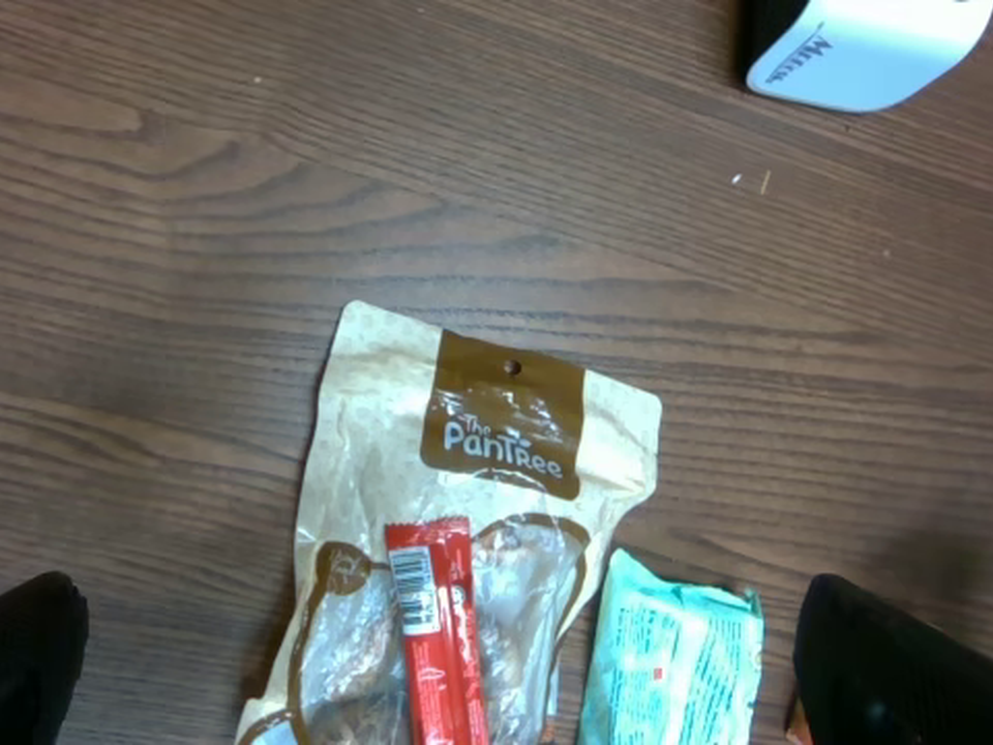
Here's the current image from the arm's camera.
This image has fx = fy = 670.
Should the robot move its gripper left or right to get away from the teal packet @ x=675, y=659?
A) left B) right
A) left
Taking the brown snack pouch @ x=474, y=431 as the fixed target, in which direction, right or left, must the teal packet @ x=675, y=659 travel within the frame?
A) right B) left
B) left
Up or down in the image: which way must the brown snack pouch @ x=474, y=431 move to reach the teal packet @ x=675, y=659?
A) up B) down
B) down
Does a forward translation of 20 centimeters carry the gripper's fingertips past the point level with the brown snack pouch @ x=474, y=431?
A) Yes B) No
A) Yes
